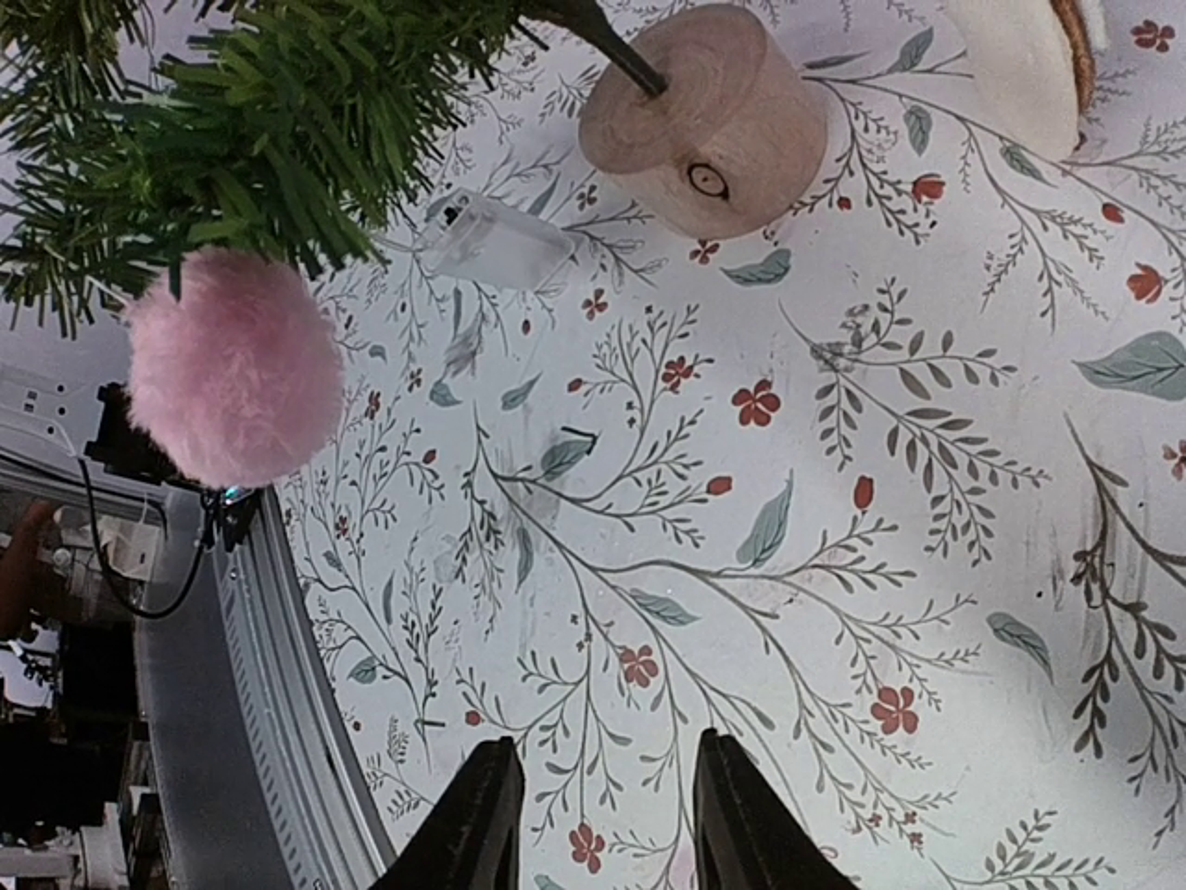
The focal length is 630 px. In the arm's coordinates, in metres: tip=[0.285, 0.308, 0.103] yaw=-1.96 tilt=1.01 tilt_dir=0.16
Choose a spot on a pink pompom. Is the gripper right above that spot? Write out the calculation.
Pink pompom: pixel (236, 360)
Where the gripper would land: (817, 712)
Gap right in the picture ~ -0.046 m
Gap up in the picture ~ 0.071 m
Picture right, in the arm's axes = (cos(yaw), sin(yaw)) = (cos(-1.96), sin(-1.96)) = (-0.379, -0.925)
Picture up, in the arm's axes = (-sin(yaw), cos(yaw)) = (0.925, -0.379)
Move = gap right * picture right + gap up * picture up = -0.046 * (-0.379, -0.925) + 0.071 * (0.925, -0.379) = (0.083, 0.016) m
Target = tip + move = (0.285, 0.308) + (0.083, 0.016) = (0.368, 0.324) m
Distance to move = sqrt(0.083**2 + 0.016**2) = 0.085 m
Lined up (within 0.02 m)? 0.085 >= 0.02, so no
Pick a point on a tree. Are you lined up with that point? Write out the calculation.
Tree: pixel (282, 147)
Where the gripper would land: (817, 712)
Gap right in the picture ~ 0.003 m
Gap up in the picture ~ 0.079 m
Picture right, in the arm's axes = (cos(yaw), sin(yaw)) = (cos(-1.96), sin(-1.96)) = (-0.379, -0.925)
Picture up, in the arm's axes = (-sin(yaw), cos(yaw)) = (0.925, -0.379)
Move = gap right * picture right + gap up * picture up = 0.003 * (-0.379, -0.925) + 0.079 * (0.925, -0.379) = (0.072, -0.033) m
Target = tip + move = (0.285, 0.308) + (0.072, -0.033) = (0.357, 0.275) m
Distance to move = sqrt(0.072**2 + (-0.033)**2) = 0.079 m
Lined up (within 0.02 m)? 0.079 >= 0.02, so no
